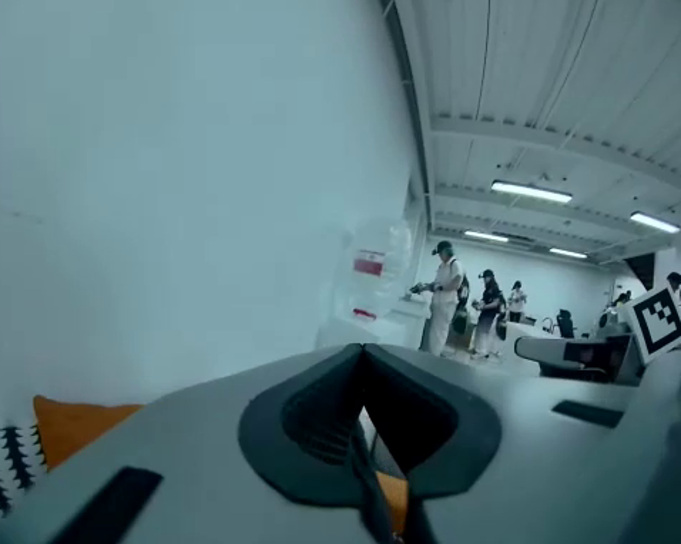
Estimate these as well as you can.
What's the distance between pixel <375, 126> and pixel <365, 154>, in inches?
9.8 inches
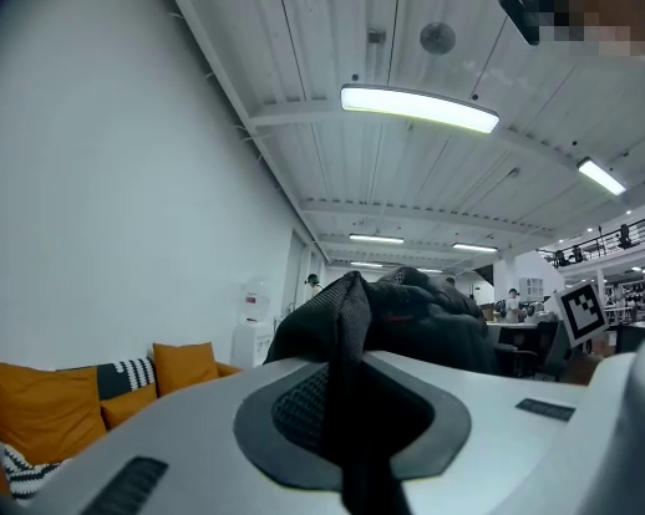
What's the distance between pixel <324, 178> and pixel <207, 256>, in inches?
75.6 inches
